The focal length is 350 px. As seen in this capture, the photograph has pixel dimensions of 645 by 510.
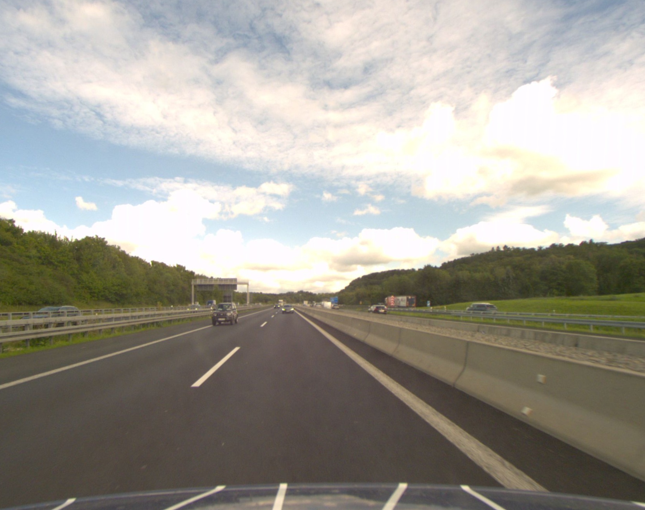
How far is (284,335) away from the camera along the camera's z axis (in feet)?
56.9

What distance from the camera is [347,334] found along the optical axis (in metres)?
16.4

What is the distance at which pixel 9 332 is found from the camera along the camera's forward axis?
43.3ft

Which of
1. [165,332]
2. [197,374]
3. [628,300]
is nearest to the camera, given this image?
[197,374]

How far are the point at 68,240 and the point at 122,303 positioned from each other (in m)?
14.3

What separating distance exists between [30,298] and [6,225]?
1463 cm

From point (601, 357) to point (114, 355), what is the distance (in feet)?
42.8

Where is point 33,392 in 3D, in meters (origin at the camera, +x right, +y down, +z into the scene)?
(-5.73, 2.68, 6.06)

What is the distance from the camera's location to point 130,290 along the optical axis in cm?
6041

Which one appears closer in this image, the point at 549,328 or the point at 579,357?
the point at 579,357

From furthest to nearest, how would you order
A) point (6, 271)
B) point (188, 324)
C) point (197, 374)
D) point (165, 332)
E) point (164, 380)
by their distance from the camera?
1. point (6, 271)
2. point (188, 324)
3. point (165, 332)
4. point (197, 374)
5. point (164, 380)

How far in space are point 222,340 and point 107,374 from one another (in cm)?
759

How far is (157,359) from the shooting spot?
10.1 metres

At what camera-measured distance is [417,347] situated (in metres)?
8.24

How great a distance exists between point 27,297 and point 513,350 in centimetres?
4828

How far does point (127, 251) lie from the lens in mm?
73200

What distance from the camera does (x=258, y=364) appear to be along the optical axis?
9203mm

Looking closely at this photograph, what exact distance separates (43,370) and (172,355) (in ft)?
11.4

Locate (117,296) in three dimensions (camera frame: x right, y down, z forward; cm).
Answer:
(-3688, 729, 5871)

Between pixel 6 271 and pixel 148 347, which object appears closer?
pixel 148 347

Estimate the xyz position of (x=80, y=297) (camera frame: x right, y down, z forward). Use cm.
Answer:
(-3561, 610, 4758)

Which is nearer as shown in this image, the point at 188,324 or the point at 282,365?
the point at 282,365

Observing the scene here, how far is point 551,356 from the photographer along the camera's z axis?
22.4 ft
